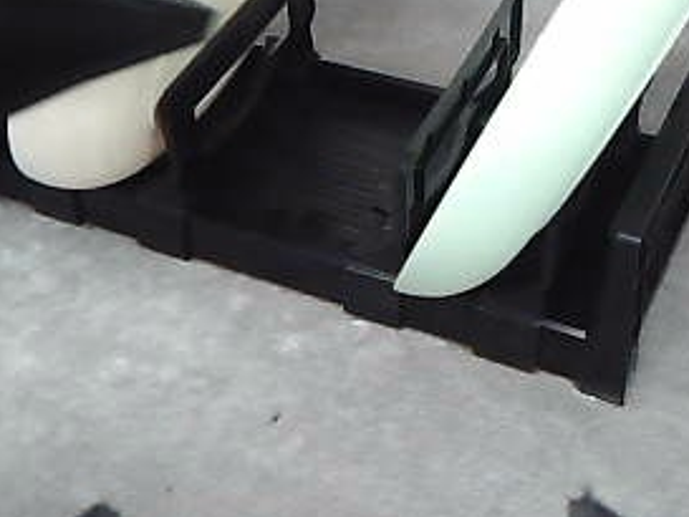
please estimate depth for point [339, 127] Around 48.0 cm.
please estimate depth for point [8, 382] Around 41.4 cm.
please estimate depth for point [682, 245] Around 42.4 cm.
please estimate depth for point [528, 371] Around 39.1 cm.
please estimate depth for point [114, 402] Around 40.3 cm.
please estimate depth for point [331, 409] Around 39.1 cm.
